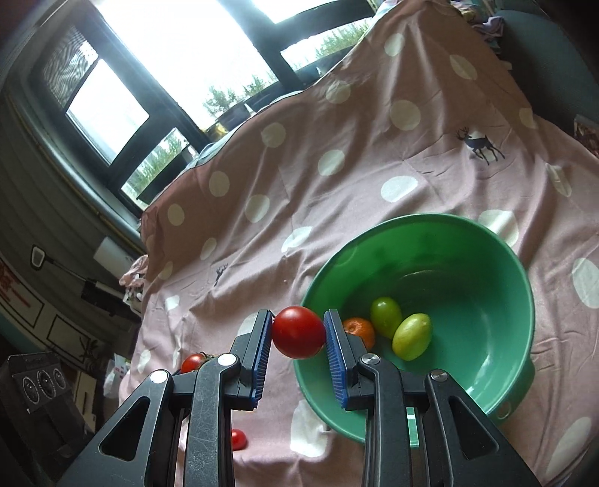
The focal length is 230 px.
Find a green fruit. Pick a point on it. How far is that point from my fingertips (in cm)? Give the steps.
Where the fingertips would meet: pixel (300, 320), depth ~ 12.9 cm
Green fruit: pixel (386, 317), depth ~ 21.3 cm
Forward = object depth - fingertip depth = 21.3 - 12.9 = 8.4 cm
Right of the fingertips ~ 8.6 cm
Down from the fingertips ~ 2.3 cm
Straight-line distance = sqrt(forward**2 + right**2 + down**2) = sqrt(8.4**2 + 8.6**2 + 2.3**2) = 12.2 cm
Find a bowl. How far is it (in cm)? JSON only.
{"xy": [467, 299], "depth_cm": 18.7}
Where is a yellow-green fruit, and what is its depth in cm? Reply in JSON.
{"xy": [411, 336], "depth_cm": 18.1}
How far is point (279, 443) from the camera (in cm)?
19.6
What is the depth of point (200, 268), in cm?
57.1
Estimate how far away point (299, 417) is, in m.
0.207
